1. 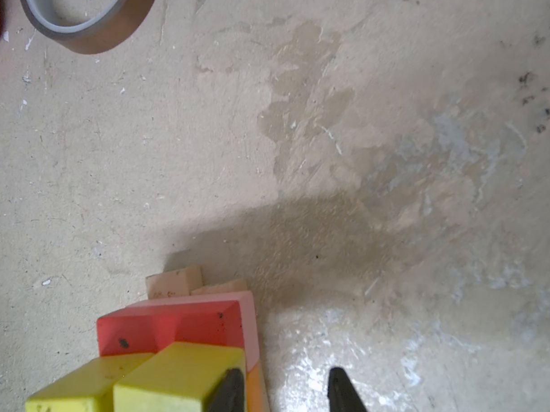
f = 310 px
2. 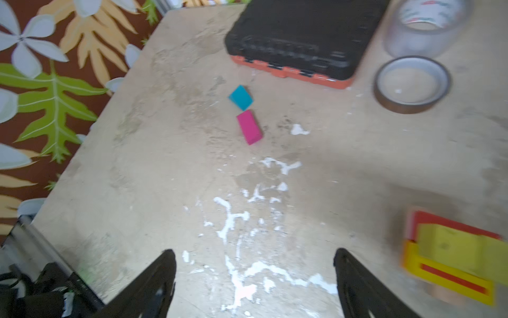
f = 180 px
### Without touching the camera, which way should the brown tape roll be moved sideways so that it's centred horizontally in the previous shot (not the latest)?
Right.

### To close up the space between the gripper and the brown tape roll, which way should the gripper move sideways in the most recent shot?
Right.

